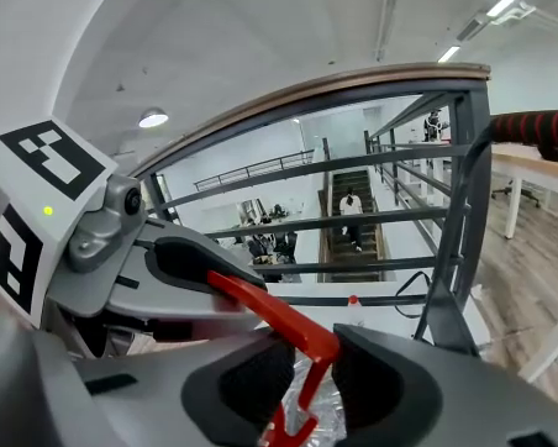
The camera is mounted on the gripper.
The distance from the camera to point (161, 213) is 930 mm.
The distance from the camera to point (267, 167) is 7336 mm.
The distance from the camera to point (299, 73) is 4808 mm.
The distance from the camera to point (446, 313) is 254 mm.
